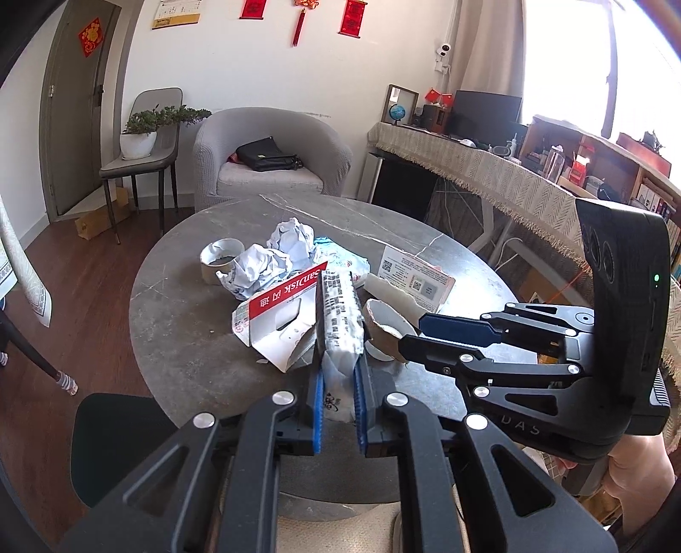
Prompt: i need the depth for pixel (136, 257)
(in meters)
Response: Roughly 1.001 meters.

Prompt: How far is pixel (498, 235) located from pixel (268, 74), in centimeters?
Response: It comes to 158.6 centimeters.

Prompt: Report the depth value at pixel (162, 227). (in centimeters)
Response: 111.8 centimeters from the camera.

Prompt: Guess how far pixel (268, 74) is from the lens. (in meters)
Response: That's 1.159 meters.

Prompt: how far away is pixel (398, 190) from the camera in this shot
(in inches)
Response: That's 63.4 inches.

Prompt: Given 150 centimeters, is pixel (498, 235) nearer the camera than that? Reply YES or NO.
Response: YES

